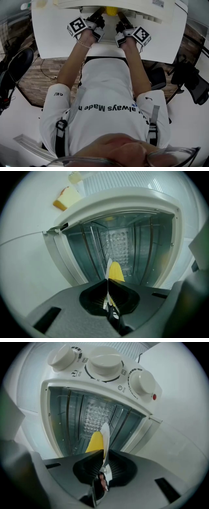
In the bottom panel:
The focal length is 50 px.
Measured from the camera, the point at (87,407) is 297 mm away.
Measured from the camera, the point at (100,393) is 72 mm away.
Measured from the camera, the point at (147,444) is 98 mm away.
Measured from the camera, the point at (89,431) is 385 mm away.
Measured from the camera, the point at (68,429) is 164 mm away.
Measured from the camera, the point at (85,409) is 300 mm away.
